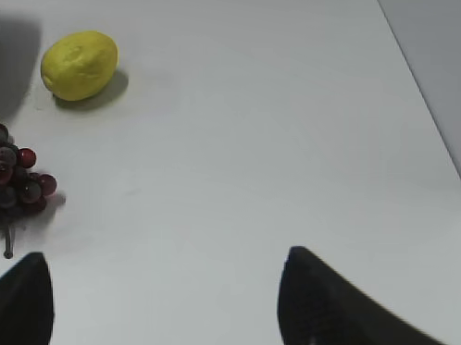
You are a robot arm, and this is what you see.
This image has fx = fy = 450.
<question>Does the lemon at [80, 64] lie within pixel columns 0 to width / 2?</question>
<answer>yes</answer>
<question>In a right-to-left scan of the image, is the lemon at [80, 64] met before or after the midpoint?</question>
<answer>after</answer>
